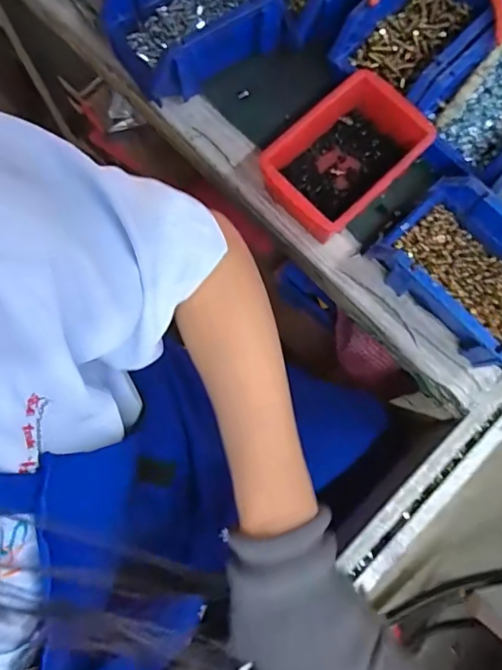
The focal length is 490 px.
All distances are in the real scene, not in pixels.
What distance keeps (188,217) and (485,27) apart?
357 mm

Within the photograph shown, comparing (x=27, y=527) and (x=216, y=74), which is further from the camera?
(x=216, y=74)

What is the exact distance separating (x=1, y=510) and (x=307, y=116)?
1.280ft

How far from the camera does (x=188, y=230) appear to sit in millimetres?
298

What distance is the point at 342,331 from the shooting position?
2.140ft

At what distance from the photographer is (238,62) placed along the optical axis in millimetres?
502

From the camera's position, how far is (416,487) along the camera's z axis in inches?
18.01

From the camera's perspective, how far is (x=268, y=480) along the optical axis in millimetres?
300

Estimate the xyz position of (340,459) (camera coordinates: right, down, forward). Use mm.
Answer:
(108, 146, 580)

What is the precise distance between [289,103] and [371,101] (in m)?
0.105

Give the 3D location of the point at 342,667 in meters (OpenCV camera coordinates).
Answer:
(0.050, 0.179, 0.265)

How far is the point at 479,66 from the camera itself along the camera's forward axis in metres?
0.453

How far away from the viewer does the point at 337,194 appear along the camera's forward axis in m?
0.474

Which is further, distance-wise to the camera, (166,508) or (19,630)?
(166,508)

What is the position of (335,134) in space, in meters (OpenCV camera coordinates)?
(0.086, -0.201, 0.490)

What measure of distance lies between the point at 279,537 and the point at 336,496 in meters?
0.291

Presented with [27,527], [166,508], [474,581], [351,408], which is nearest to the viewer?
[27,527]

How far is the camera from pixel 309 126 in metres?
0.455

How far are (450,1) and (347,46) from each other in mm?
127

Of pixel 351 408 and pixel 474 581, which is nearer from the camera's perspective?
pixel 474 581

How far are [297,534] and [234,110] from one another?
42.7 cm

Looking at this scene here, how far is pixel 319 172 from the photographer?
1.571ft

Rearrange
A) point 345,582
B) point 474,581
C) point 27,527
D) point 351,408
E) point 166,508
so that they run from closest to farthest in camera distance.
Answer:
1. point 27,527
2. point 345,582
3. point 474,581
4. point 166,508
5. point 351,408
